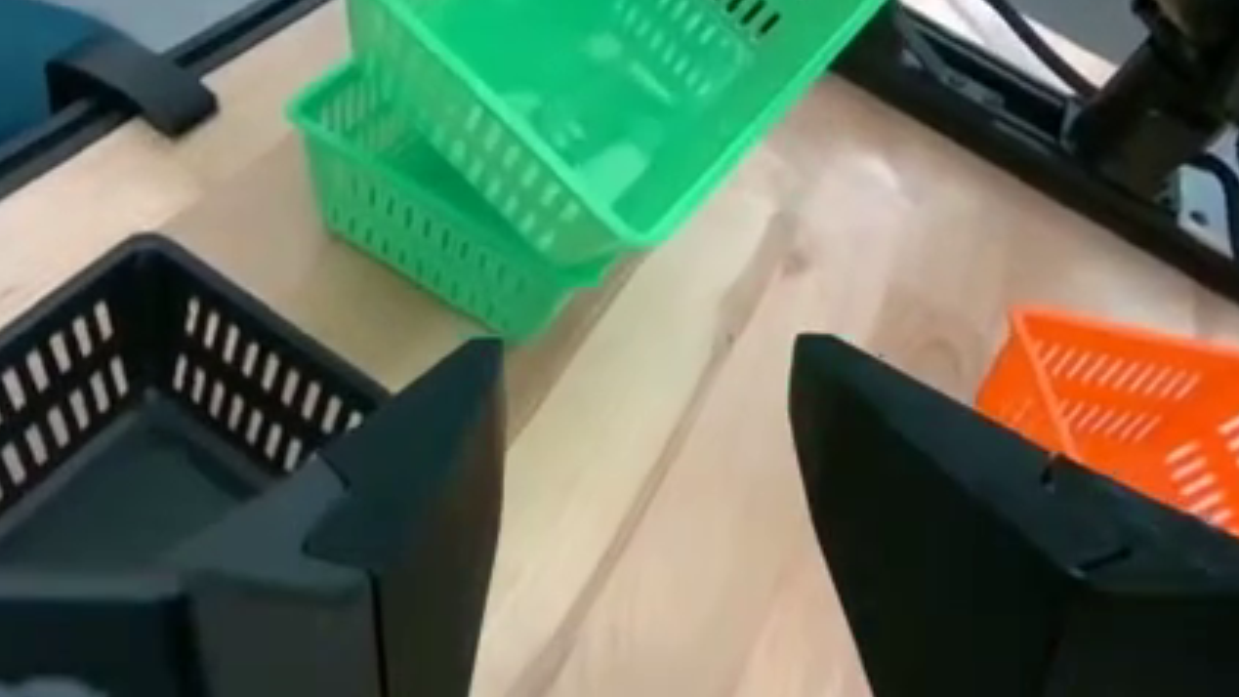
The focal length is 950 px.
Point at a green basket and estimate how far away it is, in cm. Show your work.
Location: (411, 215)
Opposite edges: (292, 108), (558, 310)
Size in the image = √((558 - 292)² + (310 - 108)²) = 334 px
Real size ≈ 10.4 cm
Distance = focal length × real size / size in the image = 950 × 10.4 / 334 = 29.6 cm
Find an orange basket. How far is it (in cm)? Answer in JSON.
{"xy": [1152, 405], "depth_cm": 35.8}
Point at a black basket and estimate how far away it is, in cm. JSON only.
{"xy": [71, 525], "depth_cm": 24.9}
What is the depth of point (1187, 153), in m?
0.447
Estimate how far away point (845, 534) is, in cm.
9.0
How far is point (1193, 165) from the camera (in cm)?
48.8
